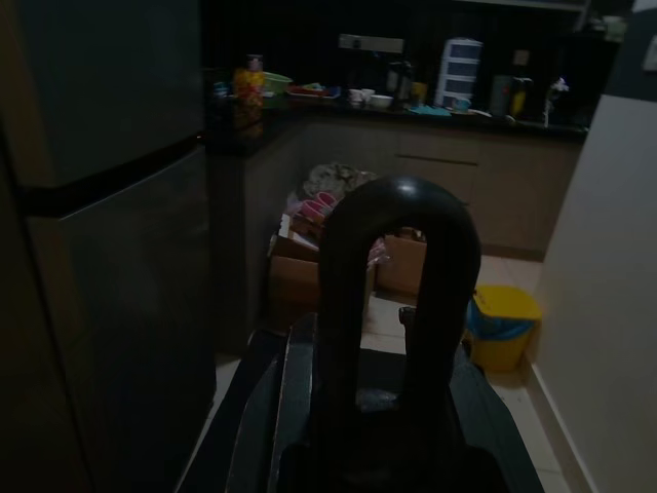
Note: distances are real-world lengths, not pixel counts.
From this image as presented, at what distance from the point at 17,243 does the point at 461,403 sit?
0.671m

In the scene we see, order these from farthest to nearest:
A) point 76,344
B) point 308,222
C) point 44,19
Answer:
point 308,222 > point 76,344 > point 44,19

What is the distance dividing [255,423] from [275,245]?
1.509m

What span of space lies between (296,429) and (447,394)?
28 millimetres

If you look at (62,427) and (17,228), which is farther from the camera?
(62,427)

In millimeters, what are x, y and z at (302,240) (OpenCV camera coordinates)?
(-103, -8, 1555)

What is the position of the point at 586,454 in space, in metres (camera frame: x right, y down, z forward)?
(0.671, 0.552, 1.083)

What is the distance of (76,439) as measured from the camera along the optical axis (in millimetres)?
734

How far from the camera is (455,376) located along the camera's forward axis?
78 mm

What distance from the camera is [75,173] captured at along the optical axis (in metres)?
0.554

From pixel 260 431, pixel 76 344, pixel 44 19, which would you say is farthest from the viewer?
pixel 76 344

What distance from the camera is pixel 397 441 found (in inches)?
3.00

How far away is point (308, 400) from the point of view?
0.075 metres

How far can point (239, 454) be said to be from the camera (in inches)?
2.61

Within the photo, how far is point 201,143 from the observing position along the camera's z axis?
0.965 metres

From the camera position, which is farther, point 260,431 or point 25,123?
point 25,123

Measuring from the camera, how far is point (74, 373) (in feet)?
2.193

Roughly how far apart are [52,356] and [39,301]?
10.5cm

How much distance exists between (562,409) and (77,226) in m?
1.326

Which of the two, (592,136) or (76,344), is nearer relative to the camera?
(76,344)

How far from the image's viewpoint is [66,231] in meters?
0.557

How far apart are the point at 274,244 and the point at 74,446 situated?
0.940 m

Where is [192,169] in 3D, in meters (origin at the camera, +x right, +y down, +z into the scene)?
(-0.310, -0.165, 0.932)
